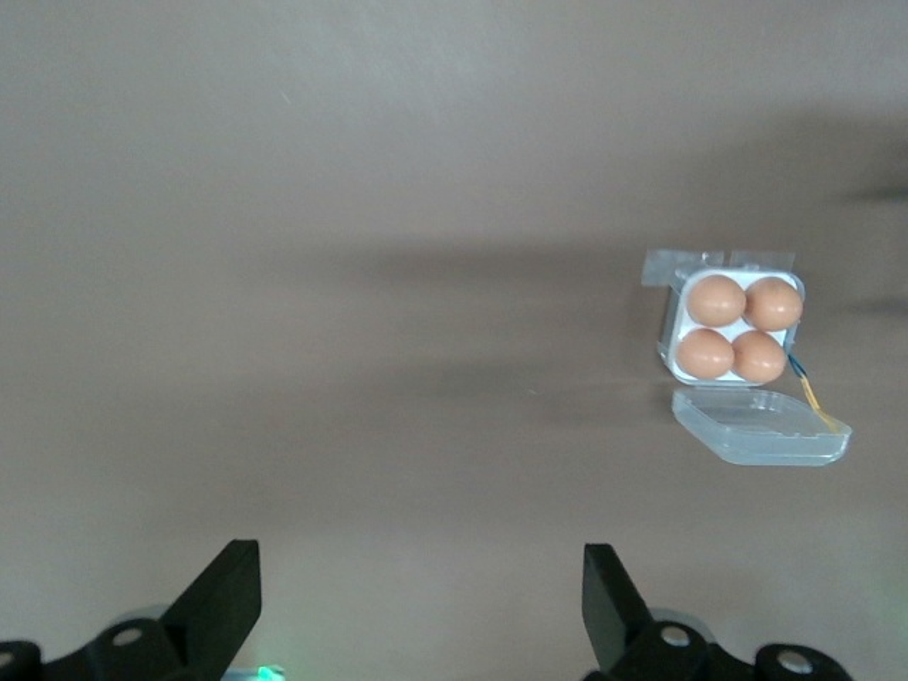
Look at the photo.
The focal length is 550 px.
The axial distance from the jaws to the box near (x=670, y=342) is 0.302 metres.
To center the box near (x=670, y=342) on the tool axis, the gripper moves 0.188 metres to the right and 0.039 metres up.
